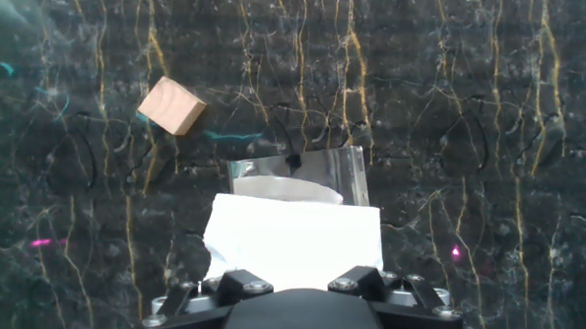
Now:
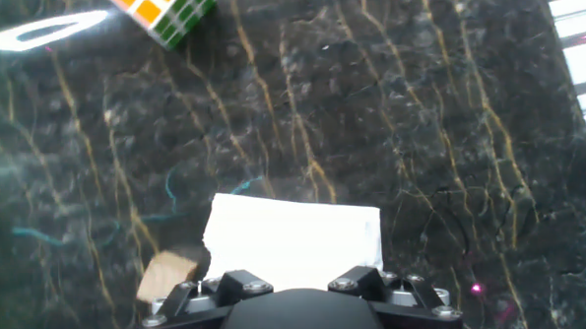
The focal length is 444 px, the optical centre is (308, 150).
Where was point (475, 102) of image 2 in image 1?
[534, 16]
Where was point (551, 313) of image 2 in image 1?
[549, 251]
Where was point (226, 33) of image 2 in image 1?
out of view
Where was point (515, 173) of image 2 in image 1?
[554, 100]
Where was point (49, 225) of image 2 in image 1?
[59, 22]
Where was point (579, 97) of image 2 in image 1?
out of view
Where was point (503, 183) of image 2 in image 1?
[540, 107]
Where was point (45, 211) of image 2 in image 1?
[58, 6]
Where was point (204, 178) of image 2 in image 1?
[234, 18]
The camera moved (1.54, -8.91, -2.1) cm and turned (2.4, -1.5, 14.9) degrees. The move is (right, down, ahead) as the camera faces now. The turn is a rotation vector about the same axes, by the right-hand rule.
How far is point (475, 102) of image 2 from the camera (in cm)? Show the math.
Same point in image 1: (534, 16)
Lens distortion: small
With the camera's turn undone = (534, 16) rotated by (-2.4, 1.5, -14.9) degrees = (505, -20)
Shift in y = -20 - 102 = -122 px
Pixels from centre = -20 - 150 = -170 px
Depth = (focal length · move down - pixels from centre · move ahead) / shift = (444 · (-8.91) - (-170) · (-2.1)) / (-122) = (-3956.04 - 357) / (-122) = -4313.04 / (-122) = 35.4 cm
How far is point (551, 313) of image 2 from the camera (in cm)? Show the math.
Same point in image 1: (549, 251)
Lens distortion: small
With the camera's turn undone = (549, 251) rotated by (-2.4, 1.5, -14.9) degrees = (587, 204)
Shift in y = 204 - 313 = -109 px
Pixels from centre = 204 - 150 = 54 px
Depth = (focal length · move down - pixels from centre · move ahead) / shift = (444 · (-8.91) - 54 · (-2.1)) / (-109) = (-3956.04 - (-113.4)) / (-109) = -3842.64 / (-109) = 35.3 cm
